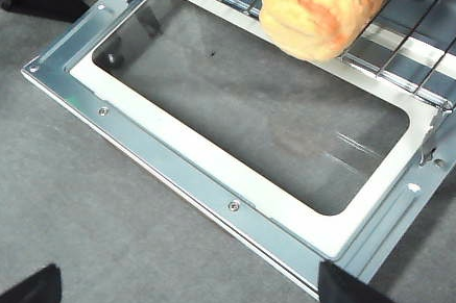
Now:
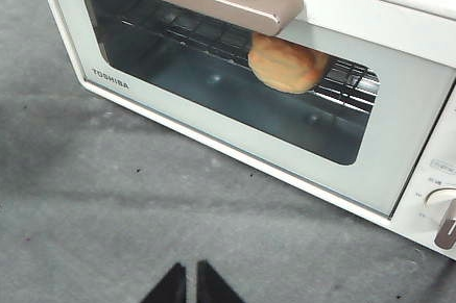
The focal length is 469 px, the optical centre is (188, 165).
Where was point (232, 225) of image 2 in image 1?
[315, 115]
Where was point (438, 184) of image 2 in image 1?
out of view
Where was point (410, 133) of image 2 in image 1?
out of view
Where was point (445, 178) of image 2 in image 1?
out of view
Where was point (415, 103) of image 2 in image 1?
out of view
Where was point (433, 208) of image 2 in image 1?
out of view
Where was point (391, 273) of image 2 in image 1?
out of view
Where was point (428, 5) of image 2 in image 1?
out of view
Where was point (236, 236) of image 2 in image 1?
[319, 127]
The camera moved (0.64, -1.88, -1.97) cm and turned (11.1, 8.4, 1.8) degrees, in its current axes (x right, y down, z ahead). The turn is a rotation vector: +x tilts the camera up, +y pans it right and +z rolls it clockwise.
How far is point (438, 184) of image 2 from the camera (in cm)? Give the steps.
Match in image 1: out of view, so can't triangulate
Estimated depth: about 27.0 cm
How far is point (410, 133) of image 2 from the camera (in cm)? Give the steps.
Match in image 1: out of view, so can't triangulate
Estimated depth: about 25.8 cm
